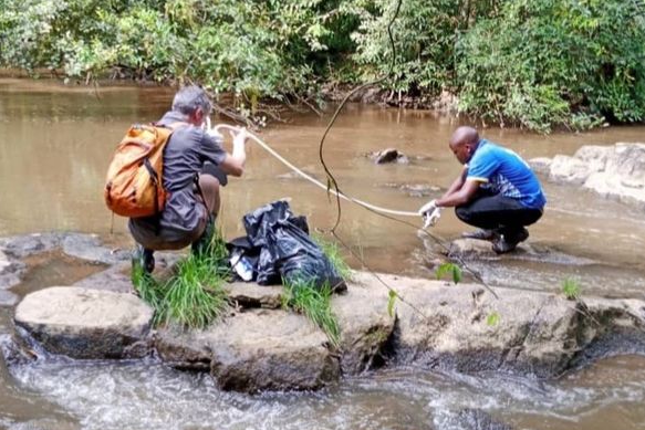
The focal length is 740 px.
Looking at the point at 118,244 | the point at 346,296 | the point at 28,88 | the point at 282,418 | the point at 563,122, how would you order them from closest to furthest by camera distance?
1. the point at 282,418
2. the point at 346,296
3. the point at 118,244
4. the point at 563,122
5. the point at 28,88

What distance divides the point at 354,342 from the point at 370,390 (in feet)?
0.95

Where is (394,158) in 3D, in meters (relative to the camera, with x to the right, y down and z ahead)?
(0.95, -0.74, 9.69)

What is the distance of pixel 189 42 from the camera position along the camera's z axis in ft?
35.4

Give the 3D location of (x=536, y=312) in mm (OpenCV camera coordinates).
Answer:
(1146, 522, 3956)

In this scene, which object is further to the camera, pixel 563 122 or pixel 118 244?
pixel 563 122

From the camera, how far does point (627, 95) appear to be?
44.3 ft

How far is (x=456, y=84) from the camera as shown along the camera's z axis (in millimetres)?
14323

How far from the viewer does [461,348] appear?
3874 millimetres

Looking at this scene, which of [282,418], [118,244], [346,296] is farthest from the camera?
[118,244]

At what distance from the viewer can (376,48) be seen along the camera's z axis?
1397 centimetres

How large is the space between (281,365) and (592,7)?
10059 millimetres

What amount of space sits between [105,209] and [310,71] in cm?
781

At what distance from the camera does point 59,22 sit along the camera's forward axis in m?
11.4

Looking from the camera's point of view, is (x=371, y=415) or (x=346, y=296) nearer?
(x=371, y=415)

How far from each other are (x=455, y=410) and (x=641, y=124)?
40.1 feet

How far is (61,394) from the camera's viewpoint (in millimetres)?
3417

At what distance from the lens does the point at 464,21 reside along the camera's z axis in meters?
14.6

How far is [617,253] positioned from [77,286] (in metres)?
4.19

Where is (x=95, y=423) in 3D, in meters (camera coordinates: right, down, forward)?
(-0.99, 0.91, 3.19)

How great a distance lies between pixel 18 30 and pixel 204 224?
9126 millimetres

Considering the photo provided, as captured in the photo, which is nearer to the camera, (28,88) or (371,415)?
(371,415)

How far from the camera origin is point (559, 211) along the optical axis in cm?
735
